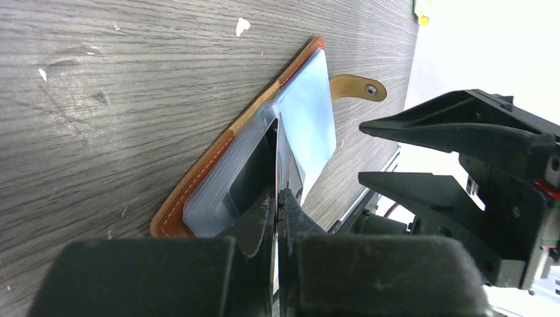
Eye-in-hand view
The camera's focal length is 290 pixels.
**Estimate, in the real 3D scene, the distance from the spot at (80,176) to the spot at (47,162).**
1.0 centimetres

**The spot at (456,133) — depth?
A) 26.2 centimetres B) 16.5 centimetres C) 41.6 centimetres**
B

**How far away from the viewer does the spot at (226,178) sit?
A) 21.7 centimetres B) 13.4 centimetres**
B

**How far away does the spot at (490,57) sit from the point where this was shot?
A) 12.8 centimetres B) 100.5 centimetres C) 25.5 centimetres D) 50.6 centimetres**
D

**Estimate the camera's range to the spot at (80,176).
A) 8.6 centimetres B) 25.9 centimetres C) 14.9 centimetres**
A

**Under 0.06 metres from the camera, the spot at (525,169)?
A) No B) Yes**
A

